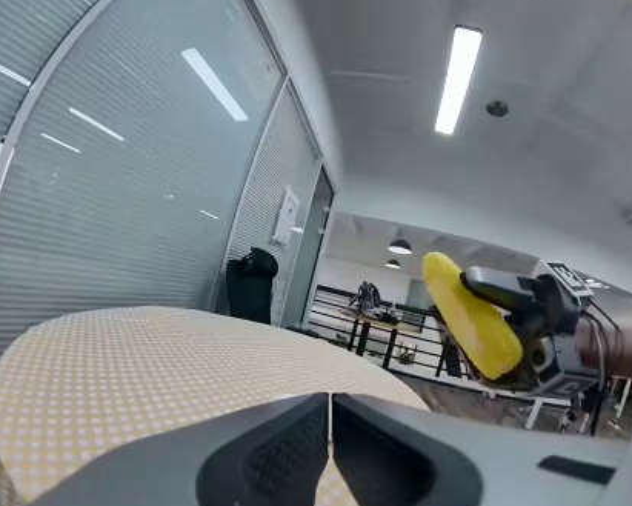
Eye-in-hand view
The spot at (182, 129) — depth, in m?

around 0.860 m

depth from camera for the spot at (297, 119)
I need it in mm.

around 1798 mm

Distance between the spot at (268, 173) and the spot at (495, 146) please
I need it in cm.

around 291.2 cm

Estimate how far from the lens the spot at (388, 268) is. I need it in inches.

around 175.7 in

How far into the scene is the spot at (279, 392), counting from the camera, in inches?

around 16.6 in

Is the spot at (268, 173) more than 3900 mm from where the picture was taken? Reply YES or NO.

NO

